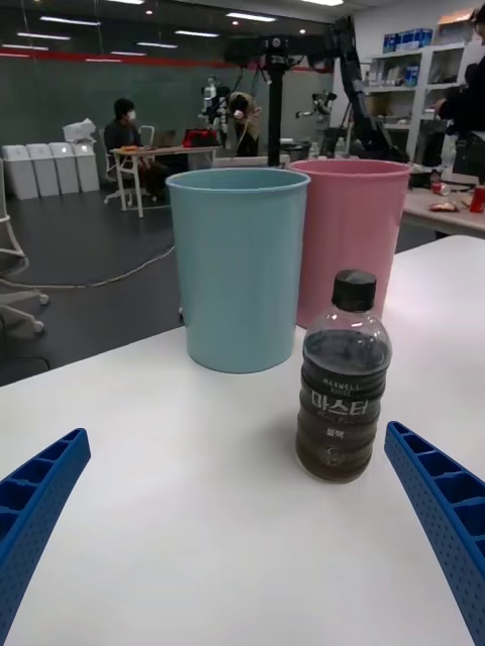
what is distance of the bottle at <343, 383> to the camera
Report lengths in inches. A rough figure will do. Just the number. 12
Ignore everything else; how wide is the bottle at <343, 383>, in inches? A rough figure will do. Just the number. 3
